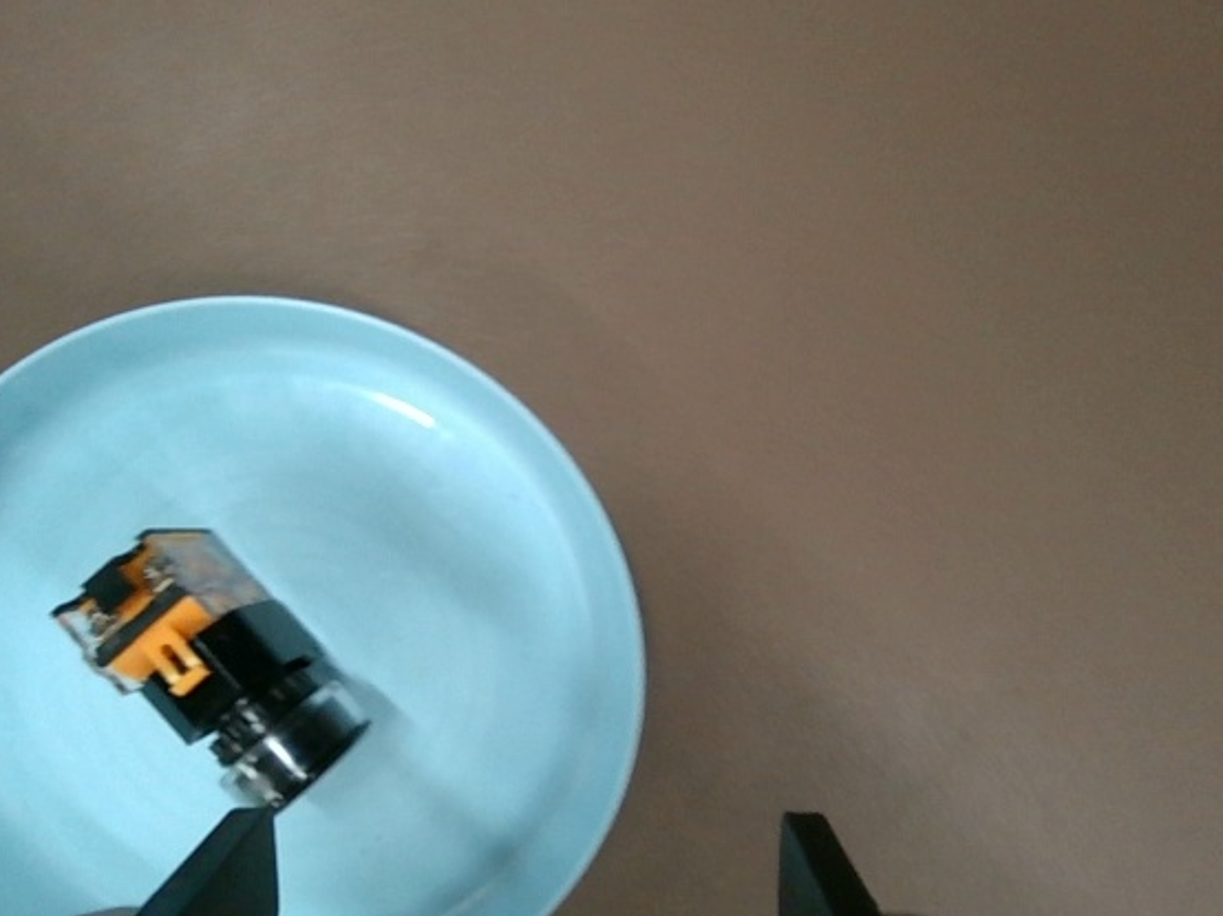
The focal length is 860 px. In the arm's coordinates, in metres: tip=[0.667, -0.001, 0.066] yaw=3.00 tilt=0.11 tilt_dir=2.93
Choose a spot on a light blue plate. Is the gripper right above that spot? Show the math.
Light blue plate: at (385, 486)
Where the gripper would land: (515, 745)
Gap right in the image ≈ -0.031 m
Gap up in the image ≈ 0.069 m
Image right, in the arm's axes = (cos(yaw), sin(yaw)) = (cos(3.00), sin(3.00)) = (-0.990, 0.141)
Image up, in the arm's axes = (-sin(yaw), cos(yaw)) = (-0.141, -0.990)
Move = gap right × image right + gap up × image up = -0.031 × (-0.990, 0.141) + 0.069 × (-0.141, -0.990) = (0.021, -0.073) m
Goal = tip + move = (0.667, -0.001) + (0.021, -0.073) = (0.688, -0.074) m
Distance to move = √(0.021² + (-0.073)²) = 0.076 m
Lined up (within 0.02 m)? 0.076 ≥ 0.02, so no
